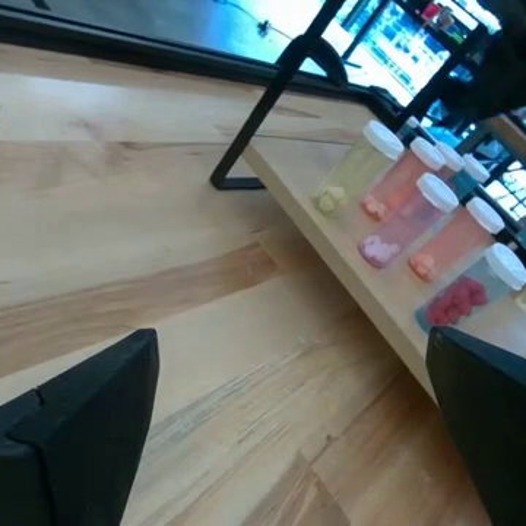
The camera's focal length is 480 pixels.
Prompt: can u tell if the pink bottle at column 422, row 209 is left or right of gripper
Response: right

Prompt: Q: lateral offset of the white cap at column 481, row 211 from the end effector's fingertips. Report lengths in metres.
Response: right 0.136

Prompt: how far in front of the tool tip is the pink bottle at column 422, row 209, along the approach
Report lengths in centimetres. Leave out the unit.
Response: 17.3

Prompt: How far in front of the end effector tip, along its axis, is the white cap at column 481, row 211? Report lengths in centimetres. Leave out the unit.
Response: 19.8

